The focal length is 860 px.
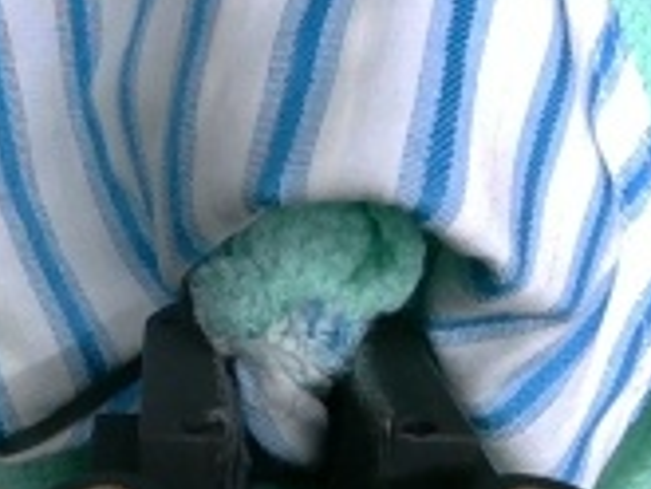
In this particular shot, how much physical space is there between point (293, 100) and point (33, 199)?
3.2 centimetres

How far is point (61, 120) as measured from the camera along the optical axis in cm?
8.8

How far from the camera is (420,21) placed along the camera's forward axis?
78 mm

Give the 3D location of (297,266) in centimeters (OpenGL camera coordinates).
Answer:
(-0.3, -0.2, -8.6)

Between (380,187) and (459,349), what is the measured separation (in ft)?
0.08

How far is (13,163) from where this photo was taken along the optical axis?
3.46 inches

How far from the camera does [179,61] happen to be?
0.08 metres

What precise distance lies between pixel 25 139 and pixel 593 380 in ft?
0.21

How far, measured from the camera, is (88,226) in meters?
0.09

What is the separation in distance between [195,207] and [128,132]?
0.01m

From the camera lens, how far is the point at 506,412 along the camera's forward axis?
9.2 cm

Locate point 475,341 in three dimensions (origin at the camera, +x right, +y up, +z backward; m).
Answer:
(0.015, -0.010, -0.092)

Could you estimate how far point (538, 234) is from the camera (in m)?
0.08

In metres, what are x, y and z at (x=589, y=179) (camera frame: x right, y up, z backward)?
(0.024, 0.006, -0.086)

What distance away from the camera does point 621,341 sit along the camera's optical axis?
94mm

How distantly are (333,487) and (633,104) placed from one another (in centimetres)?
4.8

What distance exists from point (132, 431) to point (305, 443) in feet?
0.06

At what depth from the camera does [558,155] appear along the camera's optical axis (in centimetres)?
8.4
